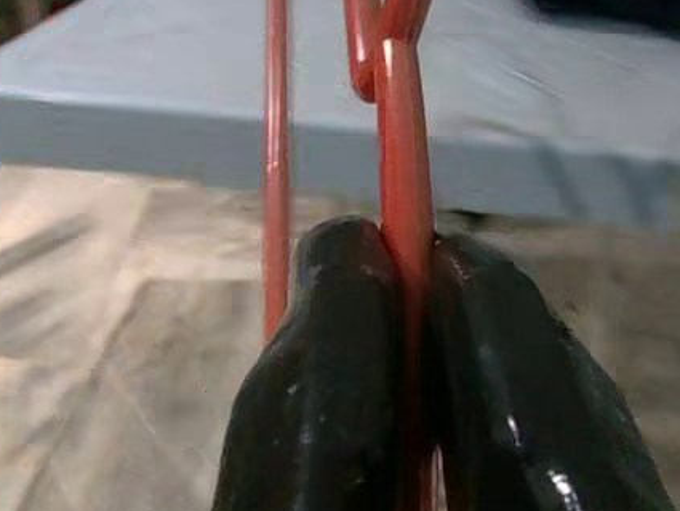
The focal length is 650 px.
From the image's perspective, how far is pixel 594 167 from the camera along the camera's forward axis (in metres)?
0.318

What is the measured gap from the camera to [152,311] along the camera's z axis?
127.4 cm

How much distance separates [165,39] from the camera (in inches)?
15.64

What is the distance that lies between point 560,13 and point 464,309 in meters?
0.509

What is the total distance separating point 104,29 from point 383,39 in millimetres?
353

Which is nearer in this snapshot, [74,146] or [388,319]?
[388,319]

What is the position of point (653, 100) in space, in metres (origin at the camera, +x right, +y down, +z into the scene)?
(0.185, -0.092, 0.371)

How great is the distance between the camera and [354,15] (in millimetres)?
120

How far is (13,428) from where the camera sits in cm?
105.1

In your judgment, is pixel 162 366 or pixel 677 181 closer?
pixel 677 181

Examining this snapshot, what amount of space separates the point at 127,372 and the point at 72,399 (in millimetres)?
94

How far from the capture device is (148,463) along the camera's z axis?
1.011 m

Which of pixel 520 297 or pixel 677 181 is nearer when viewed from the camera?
pixel 520 297

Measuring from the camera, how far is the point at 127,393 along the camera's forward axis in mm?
1115

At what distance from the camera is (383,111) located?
0.328 ft

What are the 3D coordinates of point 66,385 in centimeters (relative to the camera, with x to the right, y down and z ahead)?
(-45.7, 21.5, 112.4)

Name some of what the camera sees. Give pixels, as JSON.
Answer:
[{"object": "thin red wire hanger", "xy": [394, 69]}]

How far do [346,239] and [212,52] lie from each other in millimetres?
332
